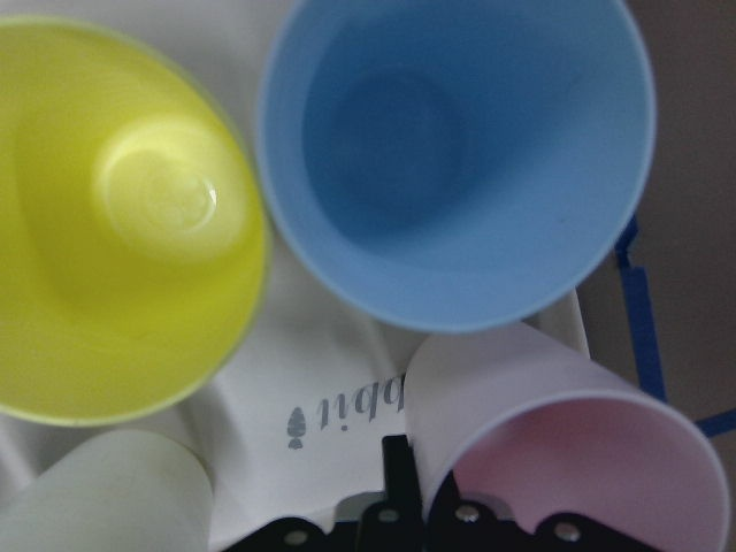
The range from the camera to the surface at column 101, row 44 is ninety-eight millimetres.
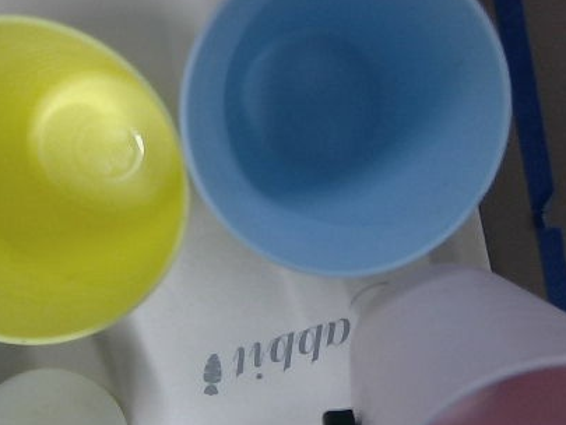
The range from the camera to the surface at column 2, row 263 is one hundred eighty-three millimetres.
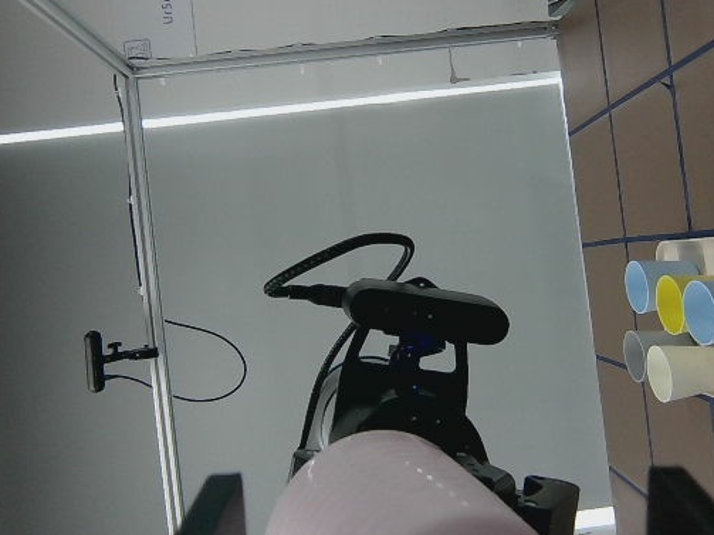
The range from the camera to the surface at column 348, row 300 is three hundred fifty-two millimetres.
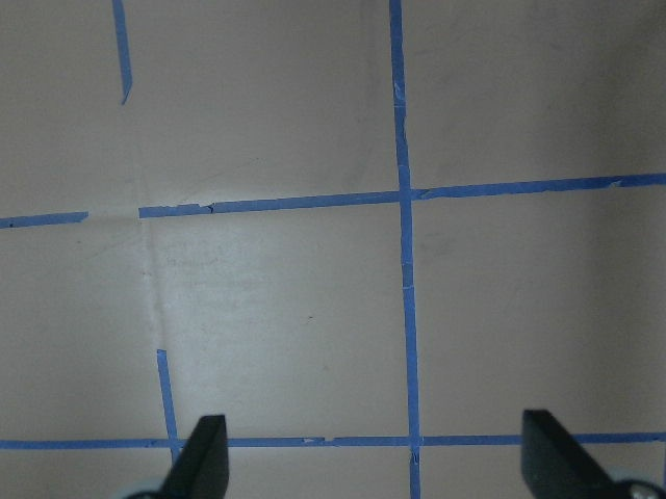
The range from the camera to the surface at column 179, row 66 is four hundred thirty millimetres.
